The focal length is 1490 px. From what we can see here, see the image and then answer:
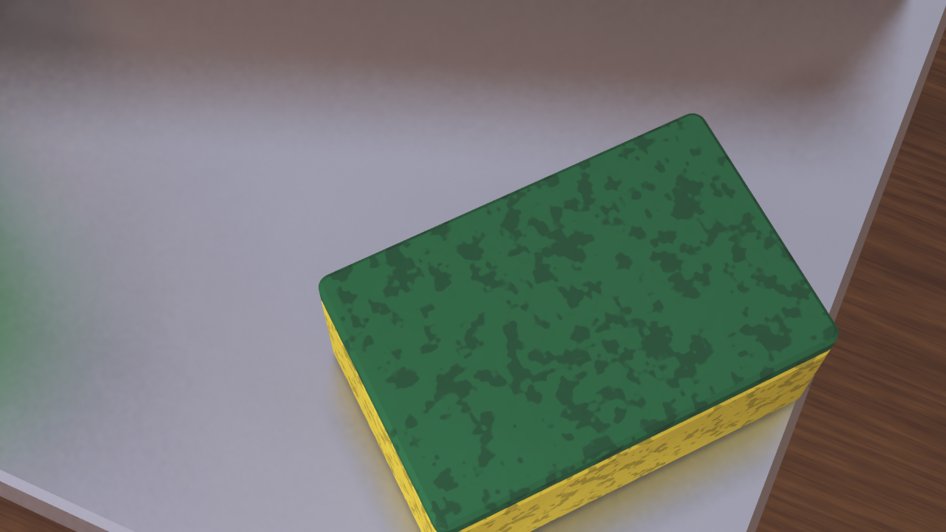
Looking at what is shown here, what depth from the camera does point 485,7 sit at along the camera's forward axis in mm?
373

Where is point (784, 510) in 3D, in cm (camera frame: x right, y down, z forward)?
(23.8, 18.7, 113.5)

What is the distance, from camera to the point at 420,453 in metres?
0.287

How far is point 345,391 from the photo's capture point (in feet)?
1.090

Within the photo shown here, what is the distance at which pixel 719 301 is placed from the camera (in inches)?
11.81

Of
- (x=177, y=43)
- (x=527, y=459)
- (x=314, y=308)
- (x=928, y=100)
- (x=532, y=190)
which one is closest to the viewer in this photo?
(x=527, y=459)

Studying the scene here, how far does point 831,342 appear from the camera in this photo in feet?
0.976

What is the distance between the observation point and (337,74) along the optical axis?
0.365m

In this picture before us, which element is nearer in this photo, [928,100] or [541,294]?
[541,294]

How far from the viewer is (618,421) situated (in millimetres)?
290

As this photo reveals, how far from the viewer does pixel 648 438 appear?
294 mm

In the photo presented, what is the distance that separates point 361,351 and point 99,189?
0.094 m

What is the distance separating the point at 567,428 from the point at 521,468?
0.040 ft

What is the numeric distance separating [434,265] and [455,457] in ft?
0.133

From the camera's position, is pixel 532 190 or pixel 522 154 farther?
pixel 522 154

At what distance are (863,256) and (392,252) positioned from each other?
38.44 inches

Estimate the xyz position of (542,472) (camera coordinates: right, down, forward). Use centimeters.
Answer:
(1.3, 4.0, 28.6)

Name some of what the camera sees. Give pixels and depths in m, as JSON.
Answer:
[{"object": "sponge", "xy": [575, 333], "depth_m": 0.297}]
